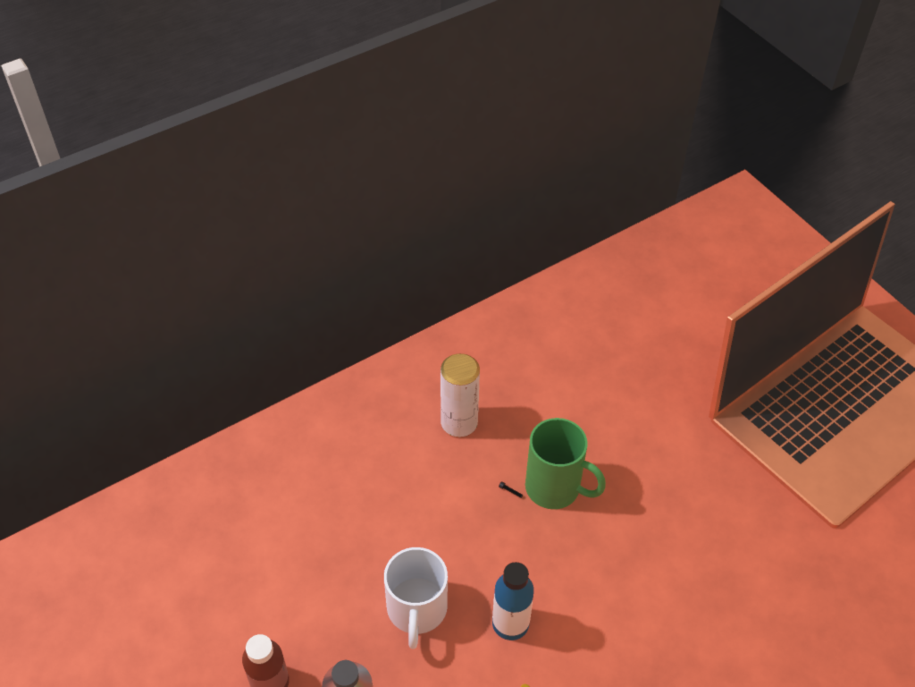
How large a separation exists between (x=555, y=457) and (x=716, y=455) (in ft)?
0.757

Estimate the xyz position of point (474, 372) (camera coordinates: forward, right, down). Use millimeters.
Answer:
(1518, 23, 39)

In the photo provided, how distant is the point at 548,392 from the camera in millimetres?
1664

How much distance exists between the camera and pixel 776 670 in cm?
140.5

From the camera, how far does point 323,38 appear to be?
10.595ft

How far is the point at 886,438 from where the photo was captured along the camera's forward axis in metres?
1.605

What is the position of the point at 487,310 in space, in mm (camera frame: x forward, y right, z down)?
(1759, 47, -51)

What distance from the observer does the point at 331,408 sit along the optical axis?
164.3cm

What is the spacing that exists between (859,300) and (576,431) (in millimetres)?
542

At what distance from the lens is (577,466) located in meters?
1.473

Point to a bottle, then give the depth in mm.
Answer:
(264, 663), 1312 mm

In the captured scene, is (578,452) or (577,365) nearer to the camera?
(578,452)

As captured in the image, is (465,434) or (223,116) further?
(465,434)

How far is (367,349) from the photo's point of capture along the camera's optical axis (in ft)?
6.417

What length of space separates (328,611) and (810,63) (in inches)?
91.16

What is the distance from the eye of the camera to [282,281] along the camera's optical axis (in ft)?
5.599

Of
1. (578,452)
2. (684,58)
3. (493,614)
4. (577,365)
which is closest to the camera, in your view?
(493,614)

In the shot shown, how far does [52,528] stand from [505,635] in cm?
62.4
